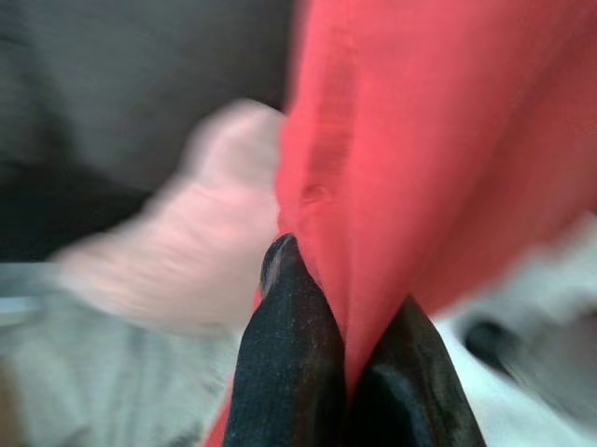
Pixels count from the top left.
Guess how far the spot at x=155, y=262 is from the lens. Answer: ~0.487 m
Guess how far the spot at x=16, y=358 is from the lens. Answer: ~0.936 m
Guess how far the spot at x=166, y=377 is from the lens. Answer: ~0.810 m
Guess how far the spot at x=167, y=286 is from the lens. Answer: ~0.514 m
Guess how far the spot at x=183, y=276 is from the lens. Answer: ~0.510 m
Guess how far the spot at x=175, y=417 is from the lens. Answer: ~0.797 m
